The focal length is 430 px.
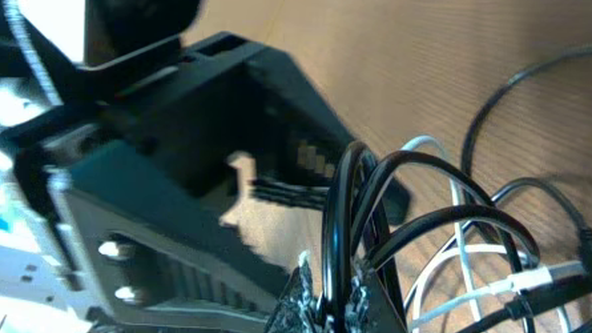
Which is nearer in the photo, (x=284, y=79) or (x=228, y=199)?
(x=284, y=79)

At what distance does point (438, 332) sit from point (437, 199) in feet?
0.27

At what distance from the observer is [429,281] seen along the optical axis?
0.870ft

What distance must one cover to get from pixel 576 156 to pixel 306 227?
0.29 metres

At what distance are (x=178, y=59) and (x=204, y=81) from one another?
0.074 ft

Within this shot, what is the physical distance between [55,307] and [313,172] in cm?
35.1

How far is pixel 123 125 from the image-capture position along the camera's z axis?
13.0cm

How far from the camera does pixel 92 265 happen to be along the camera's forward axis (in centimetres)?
11.8

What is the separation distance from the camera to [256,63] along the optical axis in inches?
6.37

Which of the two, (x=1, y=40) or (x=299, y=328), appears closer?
(x=299, y=328)

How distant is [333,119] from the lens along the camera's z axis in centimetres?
15.2

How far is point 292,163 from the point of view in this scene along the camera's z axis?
164 mm

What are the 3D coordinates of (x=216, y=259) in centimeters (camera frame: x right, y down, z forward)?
(-1.9, 2.2, 10.6)

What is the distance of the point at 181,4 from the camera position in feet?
0.41

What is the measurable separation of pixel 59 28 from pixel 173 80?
0.143 ft

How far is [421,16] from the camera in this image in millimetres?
371

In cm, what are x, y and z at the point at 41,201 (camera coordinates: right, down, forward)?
(-6.7, 0.9, 11.8)

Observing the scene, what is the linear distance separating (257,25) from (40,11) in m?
0.86

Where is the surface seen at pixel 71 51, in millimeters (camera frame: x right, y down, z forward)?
(-57, -29, 112)

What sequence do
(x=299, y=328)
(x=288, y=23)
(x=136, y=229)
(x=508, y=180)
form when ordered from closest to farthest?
(x=299, y=328)
(x=136, y=229)
(x=508, y=180)
(x=288, y=23)

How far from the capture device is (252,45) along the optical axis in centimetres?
17.4

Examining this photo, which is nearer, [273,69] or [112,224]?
[112,224]

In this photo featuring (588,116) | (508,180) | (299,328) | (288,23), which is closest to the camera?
(299,328)
